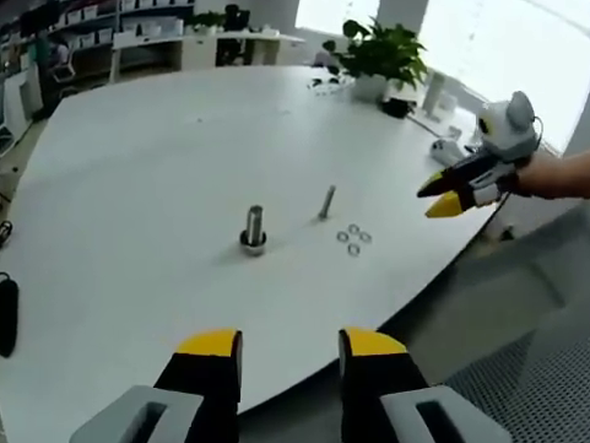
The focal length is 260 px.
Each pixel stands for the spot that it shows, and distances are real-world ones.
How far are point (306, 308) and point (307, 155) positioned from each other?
1.145 feet

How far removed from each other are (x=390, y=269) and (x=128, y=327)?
1.161 feet

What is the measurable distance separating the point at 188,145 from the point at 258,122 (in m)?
0.21

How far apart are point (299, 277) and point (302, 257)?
0.113 ft

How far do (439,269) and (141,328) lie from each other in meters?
0.43

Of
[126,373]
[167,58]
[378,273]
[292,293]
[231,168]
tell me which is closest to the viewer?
[126,373]

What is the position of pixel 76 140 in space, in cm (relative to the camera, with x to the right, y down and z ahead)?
(-55.8, -20.5, 46.6)

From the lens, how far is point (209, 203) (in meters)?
0.39

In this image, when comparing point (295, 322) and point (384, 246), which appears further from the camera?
point (384, 246)

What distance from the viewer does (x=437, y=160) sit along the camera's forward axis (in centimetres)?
67.6

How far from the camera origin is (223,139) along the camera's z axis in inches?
21.28

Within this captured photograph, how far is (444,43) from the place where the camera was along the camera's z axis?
1.85 metres

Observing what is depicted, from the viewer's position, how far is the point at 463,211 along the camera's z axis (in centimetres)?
27.6

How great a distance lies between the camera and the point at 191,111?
63.5cm

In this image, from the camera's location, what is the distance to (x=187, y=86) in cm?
79.4

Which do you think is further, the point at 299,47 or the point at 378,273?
the point at 299,47

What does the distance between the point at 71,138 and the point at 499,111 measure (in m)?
0.89

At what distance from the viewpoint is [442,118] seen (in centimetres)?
108.8

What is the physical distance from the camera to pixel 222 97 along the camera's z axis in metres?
0.74

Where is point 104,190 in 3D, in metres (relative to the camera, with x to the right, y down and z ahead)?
(-0.337, -0.053, 0.369)

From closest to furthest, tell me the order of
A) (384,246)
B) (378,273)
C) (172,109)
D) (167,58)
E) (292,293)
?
(292,293), (378,273), (384,246), (172,109), (167,58)

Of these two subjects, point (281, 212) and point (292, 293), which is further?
point (281, 212)

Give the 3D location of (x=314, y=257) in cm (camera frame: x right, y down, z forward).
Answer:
(2.7, 4.9, 35.4)
